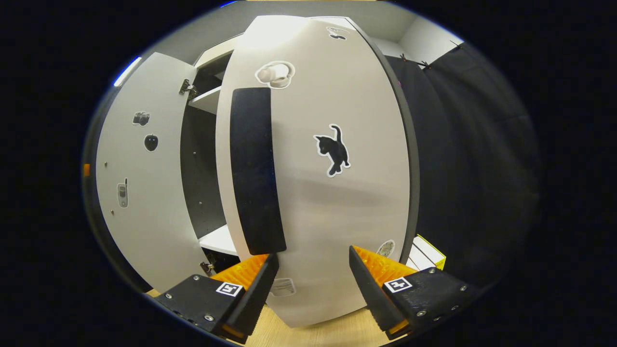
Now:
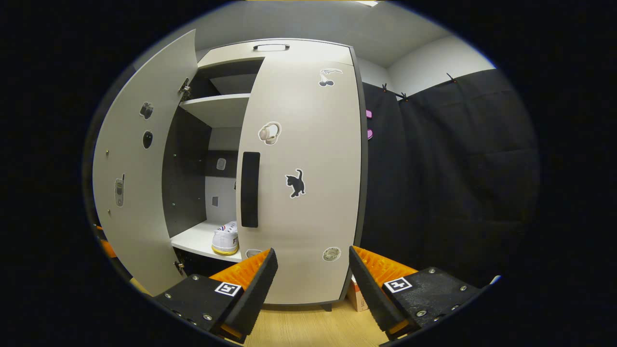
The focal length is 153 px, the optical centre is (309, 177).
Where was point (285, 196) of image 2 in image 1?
[319, 174]
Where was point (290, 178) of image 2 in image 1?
[323, 141]
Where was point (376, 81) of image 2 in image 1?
[393, 53]
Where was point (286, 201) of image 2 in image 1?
[321, 181]
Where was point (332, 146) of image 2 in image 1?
[372, 95]
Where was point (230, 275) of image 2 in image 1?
on the gripper
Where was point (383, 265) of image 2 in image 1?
on the gripper
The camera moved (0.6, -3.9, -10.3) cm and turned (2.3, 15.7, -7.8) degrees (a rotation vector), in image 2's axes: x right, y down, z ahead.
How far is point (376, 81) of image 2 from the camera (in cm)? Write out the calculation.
In image 1: (393, 53)
Lens distortion: too large to triangulate
Depth by eye ≈ 121.2 cm
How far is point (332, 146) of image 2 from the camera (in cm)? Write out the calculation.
In image 1: (372, 95)
Lens distortion: too large to triangulate
Depth by eye ≈ 29.2 cm
